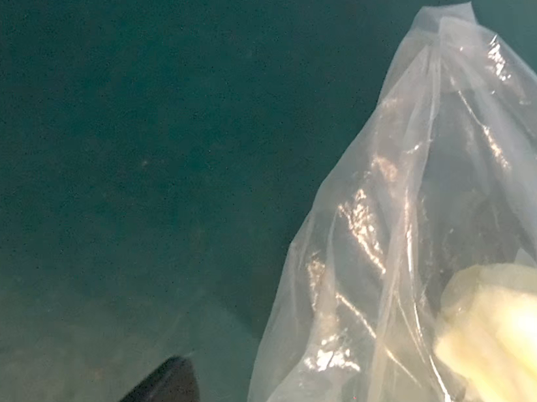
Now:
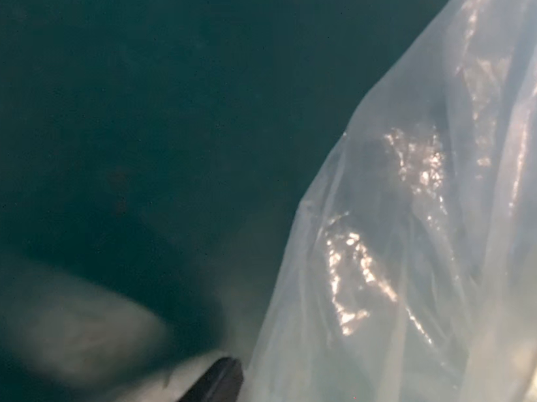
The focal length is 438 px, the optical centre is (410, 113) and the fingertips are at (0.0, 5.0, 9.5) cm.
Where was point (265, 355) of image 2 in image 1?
[270, 338]
